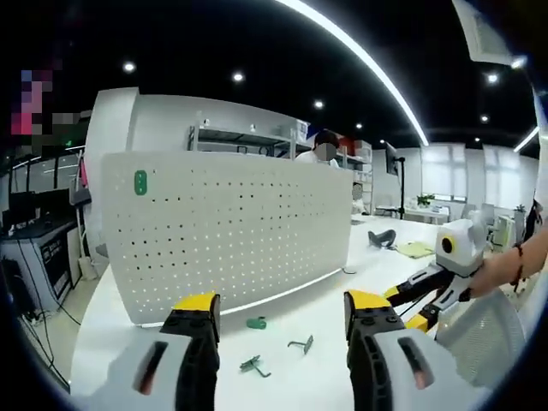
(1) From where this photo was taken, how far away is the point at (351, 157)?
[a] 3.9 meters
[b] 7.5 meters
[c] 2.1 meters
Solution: a
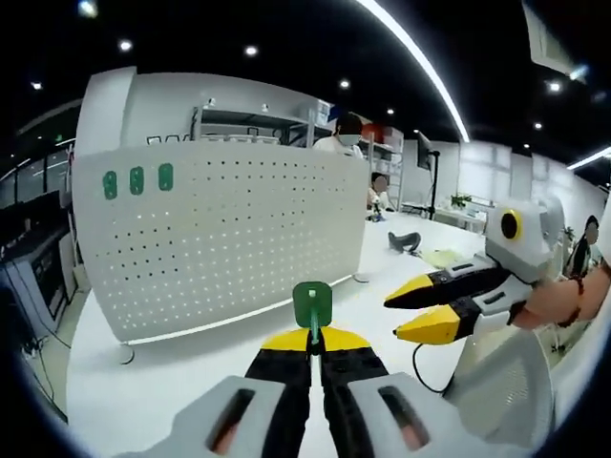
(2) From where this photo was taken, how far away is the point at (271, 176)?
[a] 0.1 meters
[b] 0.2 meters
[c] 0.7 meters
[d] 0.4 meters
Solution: d
